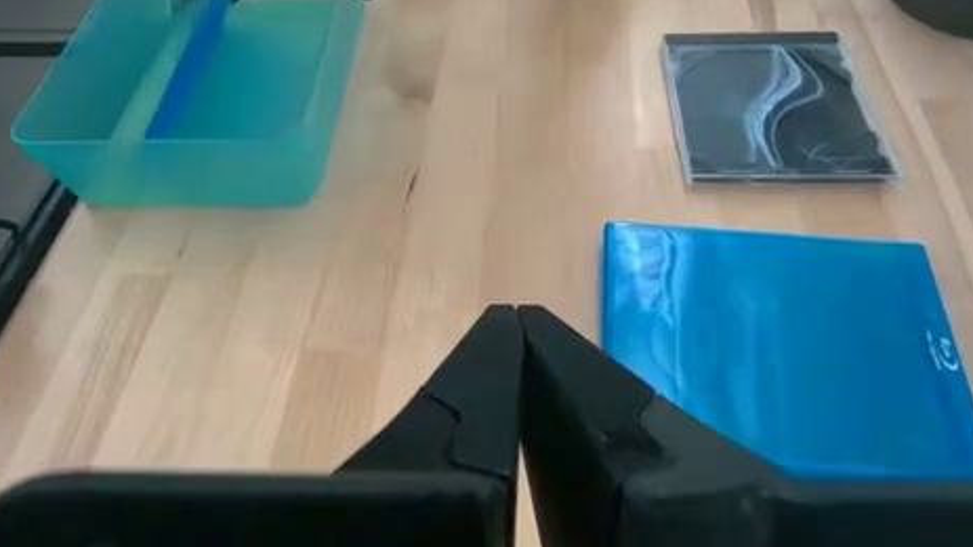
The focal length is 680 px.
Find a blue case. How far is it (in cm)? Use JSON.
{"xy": [780, 329], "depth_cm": 35.1}
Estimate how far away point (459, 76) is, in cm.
51.0
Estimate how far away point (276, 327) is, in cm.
38.9
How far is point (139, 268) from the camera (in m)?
0.42
